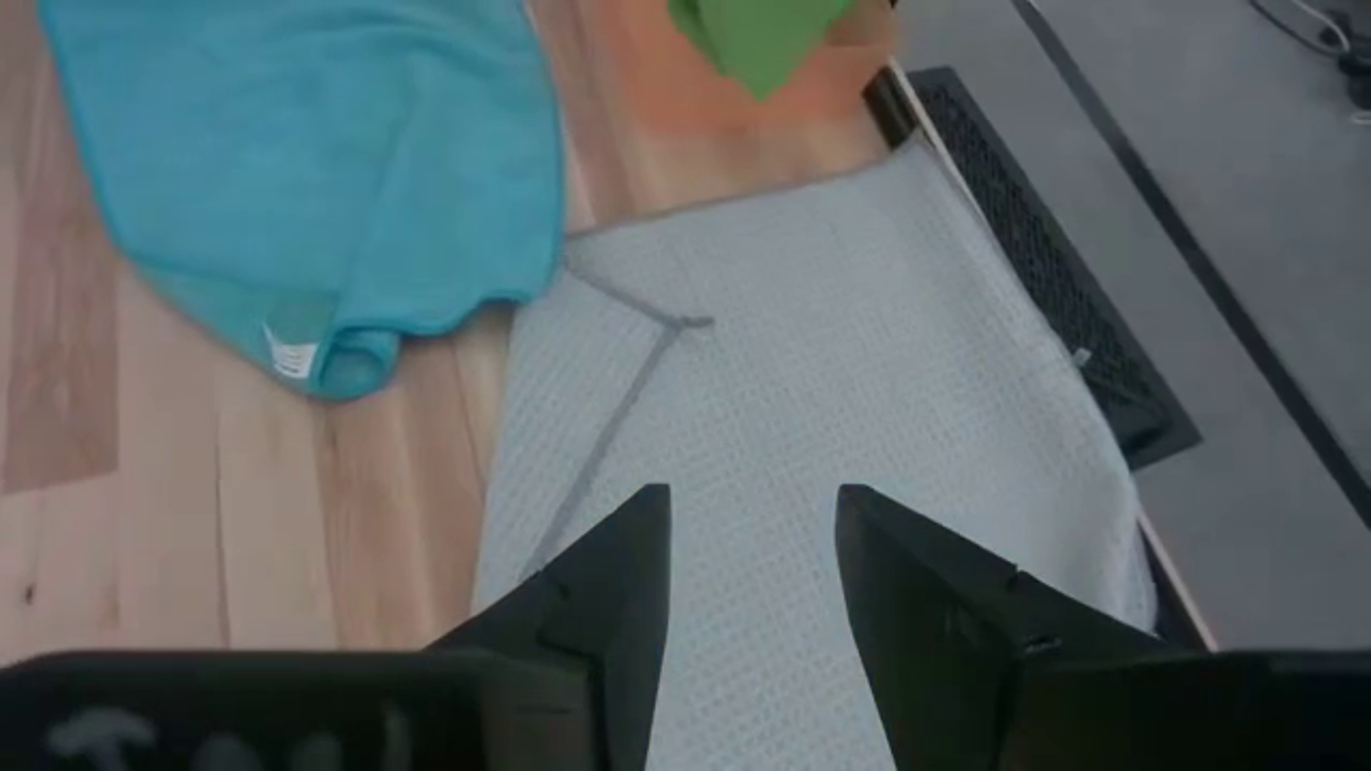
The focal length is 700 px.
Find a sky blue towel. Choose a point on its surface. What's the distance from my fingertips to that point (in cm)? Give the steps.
Where the fingertips would meet: at (756, 507), depth ≈ 10.9 cm
Sky blue towel: at (322, 138), depth ≈ 42.6 cm
Ahead = object depth - fingertip depth = 42.6 - 10.9 = 31.7 cm
Right of the fingertips ≈ -23.7 cm
Down from the fingertips ≈ -17.4 cm
Total distance = √(ahead² + right² + down²) = √(31.7² + (-23.7)² + (-17.4)²) = 43.2 cm
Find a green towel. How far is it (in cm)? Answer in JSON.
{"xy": [755, 35], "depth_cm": 43.0}
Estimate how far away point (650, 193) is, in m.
0.453
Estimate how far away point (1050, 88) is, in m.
1.929
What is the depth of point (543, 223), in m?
0.420
